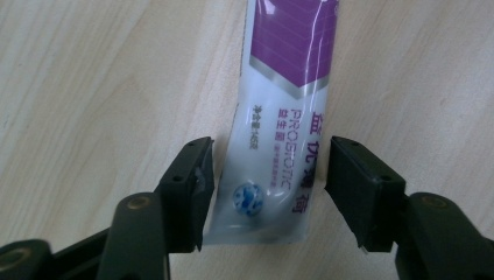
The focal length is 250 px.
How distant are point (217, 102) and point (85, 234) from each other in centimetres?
9.3

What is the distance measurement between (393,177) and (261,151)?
0.044 metres

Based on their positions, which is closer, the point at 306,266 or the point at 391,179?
the point at 391,179

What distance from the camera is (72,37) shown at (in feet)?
0.399

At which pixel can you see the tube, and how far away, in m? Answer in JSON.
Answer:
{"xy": [286, 105], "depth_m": 0.092}

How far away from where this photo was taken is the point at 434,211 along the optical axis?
6.2 centimetres

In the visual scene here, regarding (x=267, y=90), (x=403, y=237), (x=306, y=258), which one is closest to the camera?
(x=403, y=237)

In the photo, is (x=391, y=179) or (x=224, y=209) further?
(x=224, y=209)

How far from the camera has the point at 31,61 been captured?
12.4 centimetres

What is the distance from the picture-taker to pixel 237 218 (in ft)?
0.319

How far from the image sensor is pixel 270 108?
0.307 ft

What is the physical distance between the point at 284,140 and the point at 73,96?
0.344 ft

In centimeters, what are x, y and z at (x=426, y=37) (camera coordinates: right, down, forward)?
(7.9, -4.5, 11.0)

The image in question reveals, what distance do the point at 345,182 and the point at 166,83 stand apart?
0.293ft

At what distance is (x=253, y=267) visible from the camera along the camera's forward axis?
0.120m

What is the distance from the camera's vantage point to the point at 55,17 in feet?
0.400

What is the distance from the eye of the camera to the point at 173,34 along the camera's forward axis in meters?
0.118

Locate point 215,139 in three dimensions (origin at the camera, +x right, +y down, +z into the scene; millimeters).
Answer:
(-15, 0, 119)
